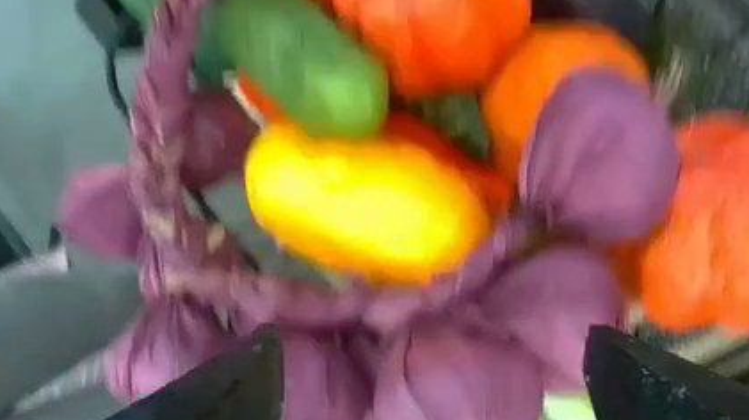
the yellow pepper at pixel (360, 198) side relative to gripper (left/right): left
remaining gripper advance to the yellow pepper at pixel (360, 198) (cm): 10.4
